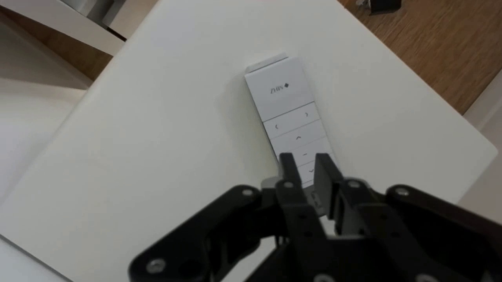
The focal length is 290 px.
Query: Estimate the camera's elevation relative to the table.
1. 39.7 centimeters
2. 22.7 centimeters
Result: 2.
